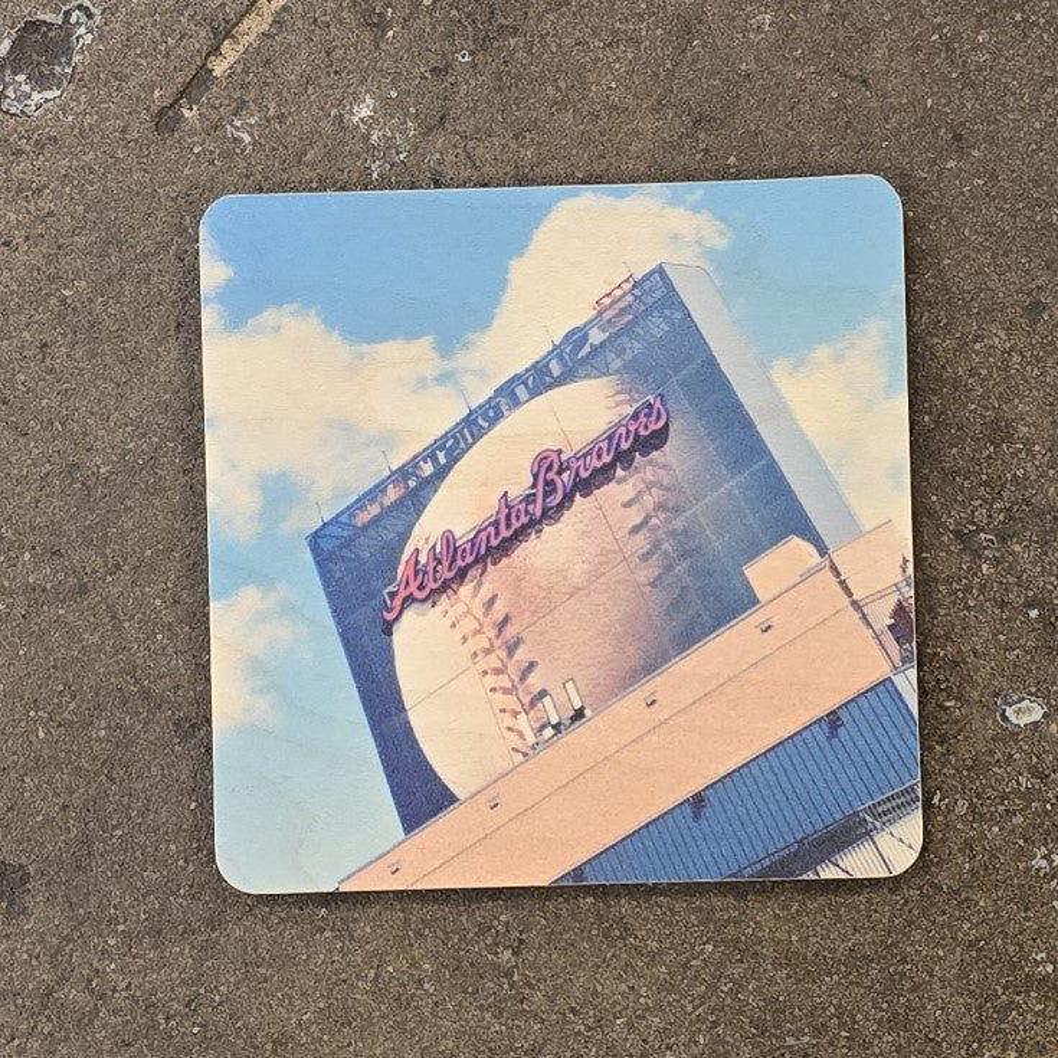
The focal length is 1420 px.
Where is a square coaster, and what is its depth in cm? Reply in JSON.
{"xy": [559, 533], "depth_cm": 20.0}
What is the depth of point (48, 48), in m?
0.20
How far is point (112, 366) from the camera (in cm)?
20.4
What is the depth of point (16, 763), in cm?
20.3
